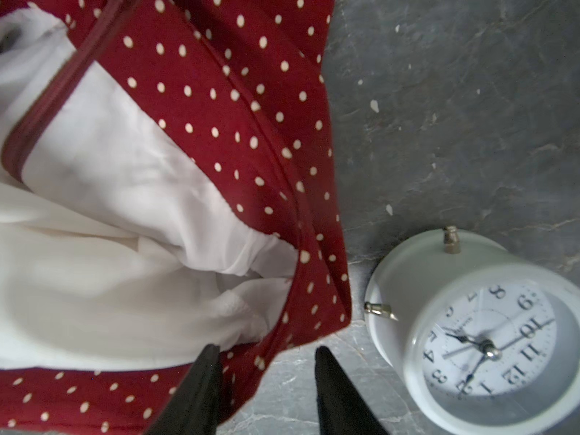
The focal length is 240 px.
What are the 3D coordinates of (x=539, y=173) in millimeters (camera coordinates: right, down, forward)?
(139, -23, 149)

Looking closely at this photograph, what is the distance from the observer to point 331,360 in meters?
0.084

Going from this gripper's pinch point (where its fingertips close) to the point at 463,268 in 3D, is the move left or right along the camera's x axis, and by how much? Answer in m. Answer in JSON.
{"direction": "right", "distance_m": 0.082}

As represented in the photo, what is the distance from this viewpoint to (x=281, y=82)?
0.115 meters

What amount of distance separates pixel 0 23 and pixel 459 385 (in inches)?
11.39

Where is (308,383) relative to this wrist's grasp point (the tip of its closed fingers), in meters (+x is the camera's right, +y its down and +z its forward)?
(0.020, 0.056, 0.075)

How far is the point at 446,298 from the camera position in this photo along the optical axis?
0.108 metres

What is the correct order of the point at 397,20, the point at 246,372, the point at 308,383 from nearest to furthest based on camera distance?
the point at 246,372
the point at 397,20
the point at 308,383

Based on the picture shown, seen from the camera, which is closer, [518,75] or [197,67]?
[197,67]

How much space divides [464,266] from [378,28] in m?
0.122

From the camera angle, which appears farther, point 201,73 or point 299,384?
point 299,384

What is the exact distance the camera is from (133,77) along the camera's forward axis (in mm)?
116

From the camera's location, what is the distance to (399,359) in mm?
118

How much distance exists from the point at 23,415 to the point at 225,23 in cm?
19.0

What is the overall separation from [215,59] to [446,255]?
0.140 metres

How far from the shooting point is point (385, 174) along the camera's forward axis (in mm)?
149

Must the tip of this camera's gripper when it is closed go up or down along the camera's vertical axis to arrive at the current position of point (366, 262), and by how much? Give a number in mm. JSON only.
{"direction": "up", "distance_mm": 25}

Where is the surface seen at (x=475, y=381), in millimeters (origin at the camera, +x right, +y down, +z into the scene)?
(89, 74, 127)

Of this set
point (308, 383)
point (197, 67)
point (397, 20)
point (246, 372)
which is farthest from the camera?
point (308, 383)

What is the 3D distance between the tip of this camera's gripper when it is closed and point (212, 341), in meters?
0.036

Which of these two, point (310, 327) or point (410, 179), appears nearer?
point (310, 327)

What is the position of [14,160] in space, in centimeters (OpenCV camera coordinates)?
(-14.5, -2.8, 11.6)

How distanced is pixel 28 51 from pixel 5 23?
0.69 inches

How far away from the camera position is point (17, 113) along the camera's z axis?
0.115m

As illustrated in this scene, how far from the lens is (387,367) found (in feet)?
0.552

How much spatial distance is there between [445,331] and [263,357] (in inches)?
3.54

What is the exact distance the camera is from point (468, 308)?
4.73 inches
